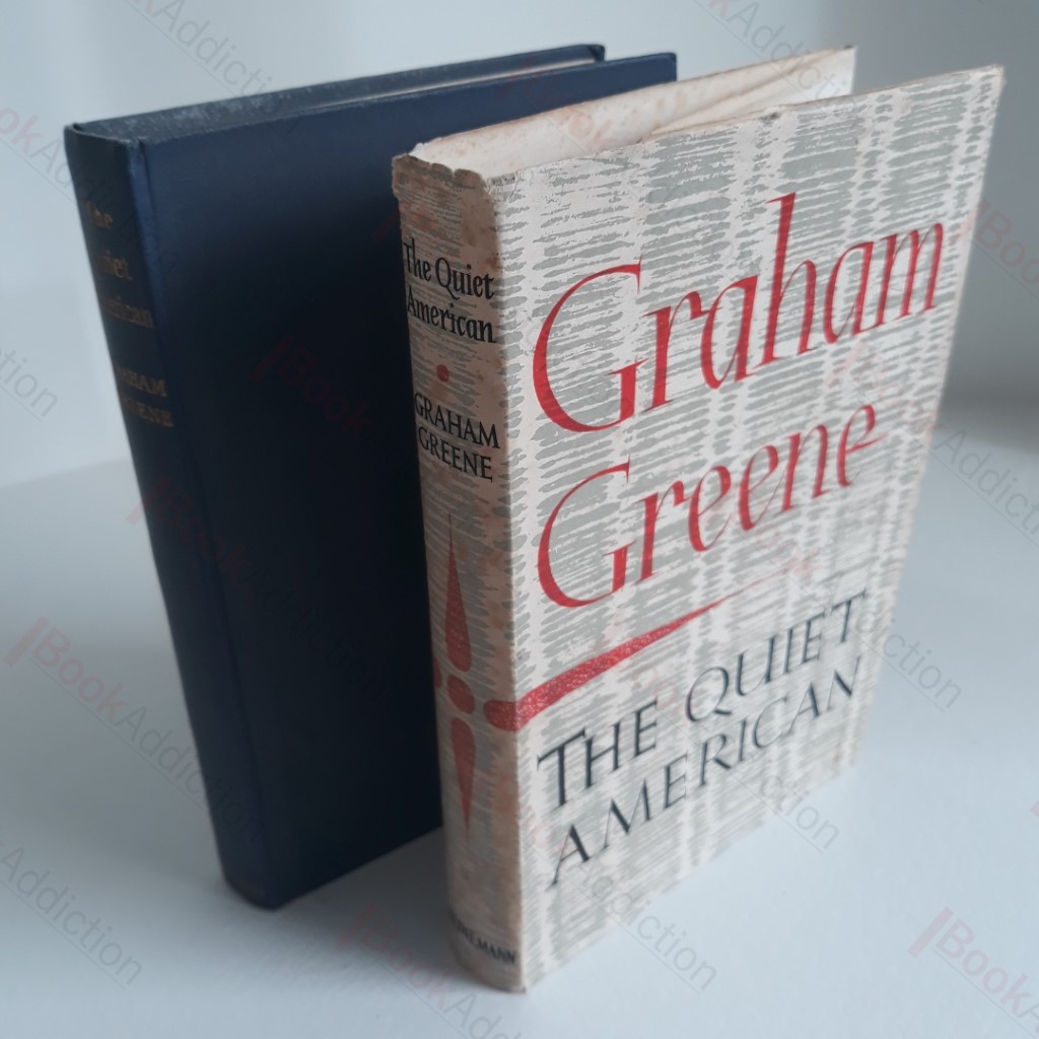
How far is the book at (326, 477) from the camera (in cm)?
26.8
